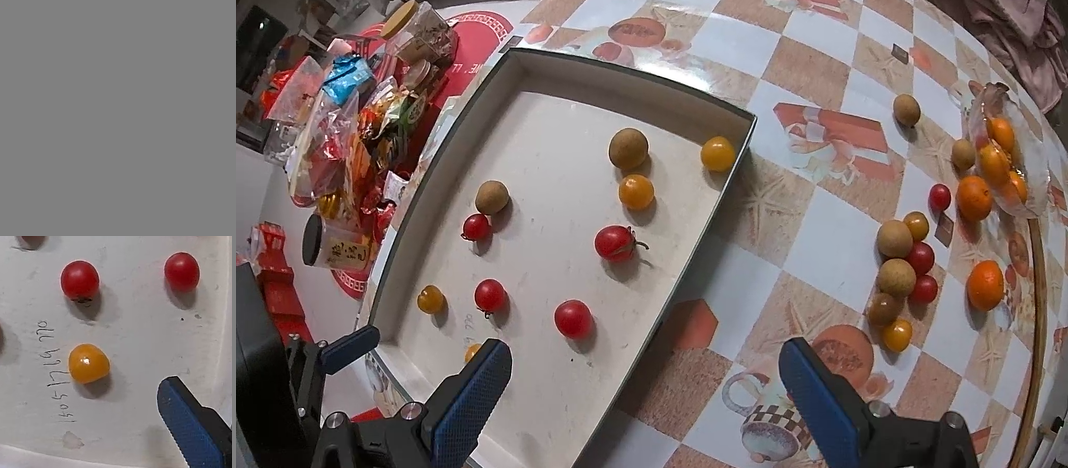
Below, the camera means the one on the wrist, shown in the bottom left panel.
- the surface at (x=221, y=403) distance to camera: 0.170m
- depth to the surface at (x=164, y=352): 0.171m
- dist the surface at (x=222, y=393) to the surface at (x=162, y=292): 0.077m
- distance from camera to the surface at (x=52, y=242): 0.154m
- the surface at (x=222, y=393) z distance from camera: 0.173m
